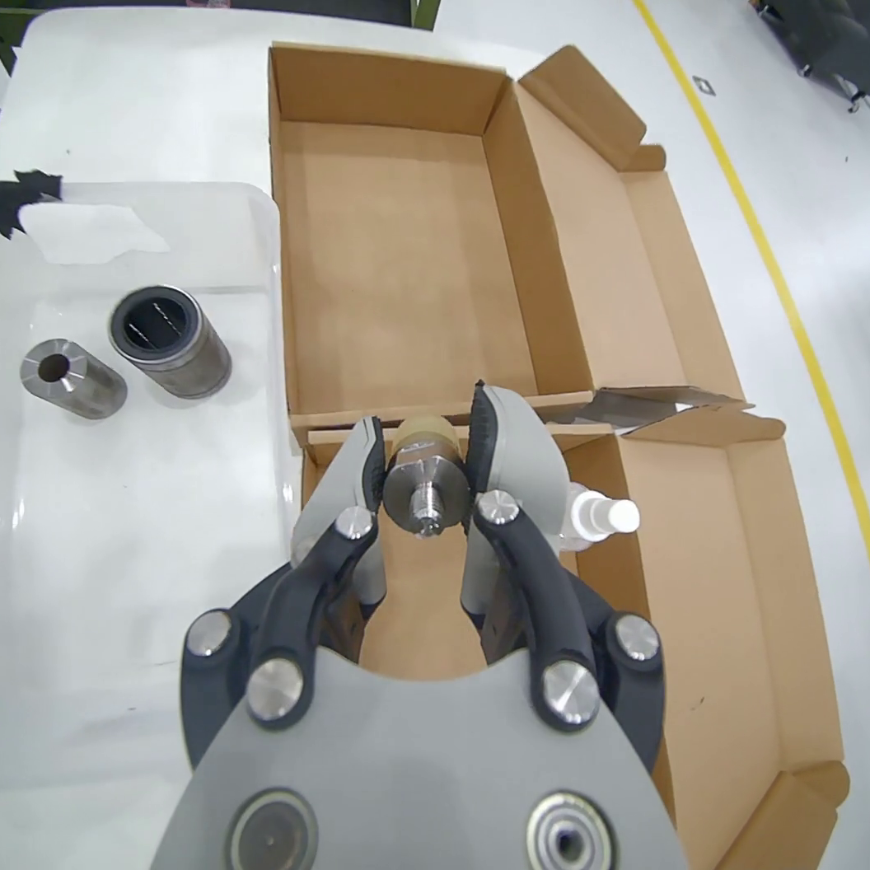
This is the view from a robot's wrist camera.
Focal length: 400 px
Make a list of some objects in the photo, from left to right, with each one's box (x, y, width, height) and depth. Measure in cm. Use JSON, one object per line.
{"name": "hollow metal cylinder", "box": [20, 339, 107, 80], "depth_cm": 23.5}
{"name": "hollow metal cylinder", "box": [110, 285, 122, 114], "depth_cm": 25.5}
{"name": "open cardboard box", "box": [269, 44, 474, 401], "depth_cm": 37.0}
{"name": "open cardboard box", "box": [360, 407, 489, 463], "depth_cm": 29.1}

